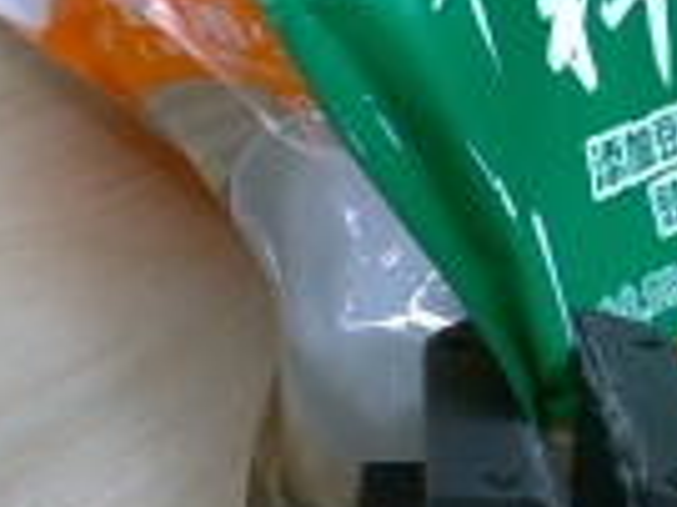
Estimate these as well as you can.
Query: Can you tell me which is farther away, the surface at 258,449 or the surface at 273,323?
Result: surface at 273,323
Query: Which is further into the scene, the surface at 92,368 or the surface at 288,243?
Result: surface at 92,368
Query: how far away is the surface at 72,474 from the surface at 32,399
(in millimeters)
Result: 15
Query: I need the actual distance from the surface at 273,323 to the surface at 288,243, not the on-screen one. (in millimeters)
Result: 54
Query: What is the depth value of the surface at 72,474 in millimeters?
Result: 172
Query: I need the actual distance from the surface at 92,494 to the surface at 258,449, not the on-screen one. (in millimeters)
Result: 33
